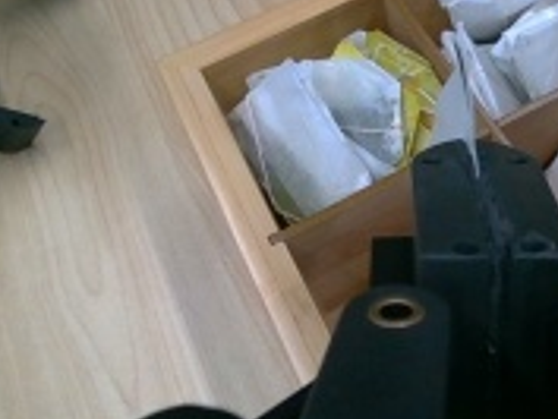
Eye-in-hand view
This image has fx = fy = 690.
Query: What distance separates the surface at (518, 259) from the camera? Give it in cm.
Result: 7.7
Query: The surface at (398, 70) — depth? Give it in cm.
Result: 21.6
Query: What's the camera's distance to the surface at (357, 285)? Give it in cm.
Result: 23.6
Query: Determine whether the surface at (149, 288) or the surface at (376, 86) is closer to the camera.
Result: surface at (376, 86)
Query: Let me know the depth of the surface at (67, 414). Give it in cm.
Result: 26.7
Query: What's the depth of the surface at (64, 7) in this frame? Give it in cm.
Result: 36.7
Query: how far is it the surface at (357, 285) to the surface at (518, 259)
Give it in cm.
Result: 16.0
Query: Quick check: how far is the surface at (149, 288) from the surface at (67, 414)? Give it in cm.
Result: 5.1
